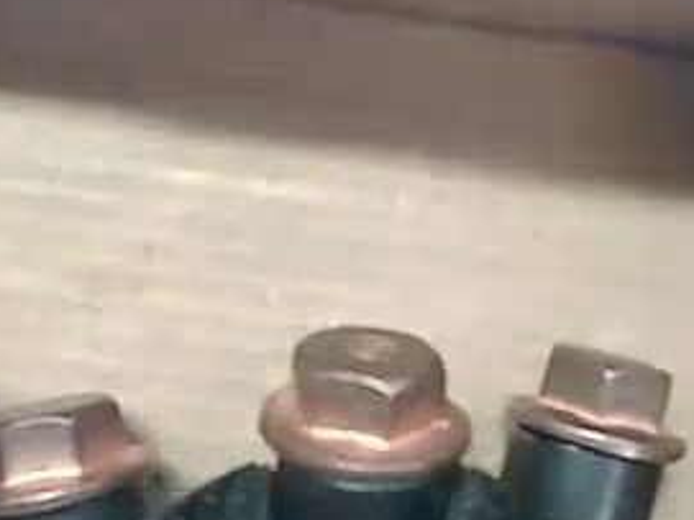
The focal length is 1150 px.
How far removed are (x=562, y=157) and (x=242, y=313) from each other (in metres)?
0.04

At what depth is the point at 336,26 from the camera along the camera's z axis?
146mm

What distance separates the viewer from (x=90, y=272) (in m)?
0.14

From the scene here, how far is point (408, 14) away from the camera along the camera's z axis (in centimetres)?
14.5

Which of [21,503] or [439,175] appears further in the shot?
[439,175]

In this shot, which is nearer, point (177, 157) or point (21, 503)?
point (21, 503)

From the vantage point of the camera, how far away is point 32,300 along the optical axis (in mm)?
144

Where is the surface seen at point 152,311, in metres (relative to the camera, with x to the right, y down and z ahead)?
(-0.024, 0.006, 0.145)

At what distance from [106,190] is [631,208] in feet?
0.22

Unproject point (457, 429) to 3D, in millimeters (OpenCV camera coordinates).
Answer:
(12, 18, 123)

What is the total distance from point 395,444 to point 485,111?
5.0 cm

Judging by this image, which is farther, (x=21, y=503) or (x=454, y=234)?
(x=454, y=234)

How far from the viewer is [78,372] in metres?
0.14

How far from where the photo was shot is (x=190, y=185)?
0.14 m

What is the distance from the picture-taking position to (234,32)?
14.5cm

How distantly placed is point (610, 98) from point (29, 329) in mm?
79

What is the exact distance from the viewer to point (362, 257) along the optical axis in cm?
14.6

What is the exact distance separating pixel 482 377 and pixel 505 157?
0.03 metres

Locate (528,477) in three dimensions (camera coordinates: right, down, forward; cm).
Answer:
(2.1, 2.5, 13.3)

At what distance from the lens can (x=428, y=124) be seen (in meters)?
0.15

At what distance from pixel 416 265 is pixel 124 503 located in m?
0.05
